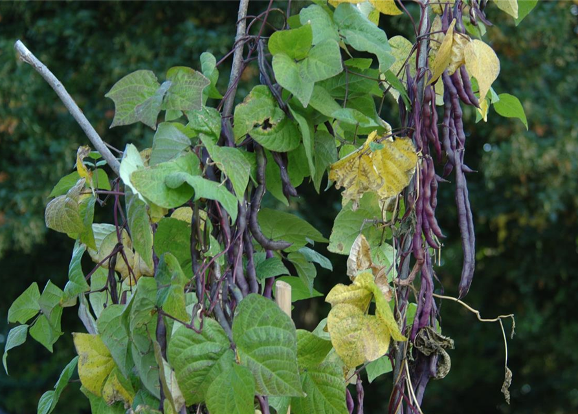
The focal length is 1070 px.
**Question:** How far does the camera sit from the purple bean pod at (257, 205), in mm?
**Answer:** 1204 millimetres

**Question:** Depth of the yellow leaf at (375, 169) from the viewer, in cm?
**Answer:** 121.1 centimetres

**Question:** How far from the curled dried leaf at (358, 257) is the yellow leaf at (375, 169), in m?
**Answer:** 0.101 metres

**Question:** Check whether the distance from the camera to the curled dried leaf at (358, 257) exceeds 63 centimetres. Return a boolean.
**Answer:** true

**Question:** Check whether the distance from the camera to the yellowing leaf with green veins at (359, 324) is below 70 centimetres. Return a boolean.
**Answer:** false

